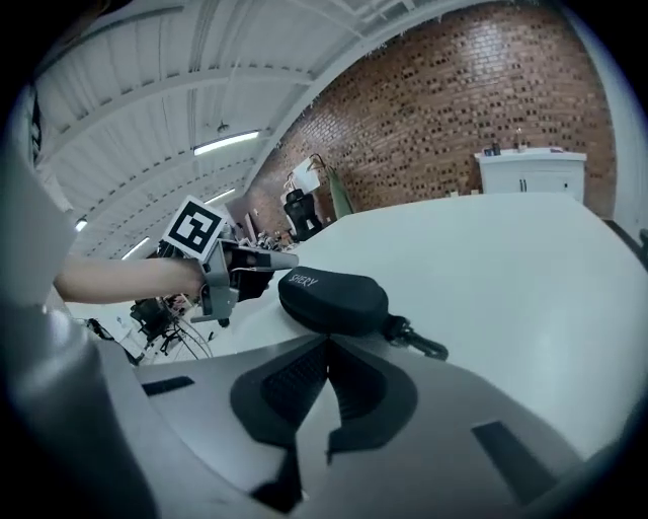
Next: the spot at <439, 138> or the spot at <333, 215>, which is closer to the camera?
Answer:
the spot at <439, 138>
i need the depth for the spot at <420, 328>
Write numbers in words.
Answer:
thirteen centimetres
Figure out the depth difference between the spot at <324, 172> and the closer spot at <209, 229>
Write numbers in words.
Answer:
two hundred nine centimetres
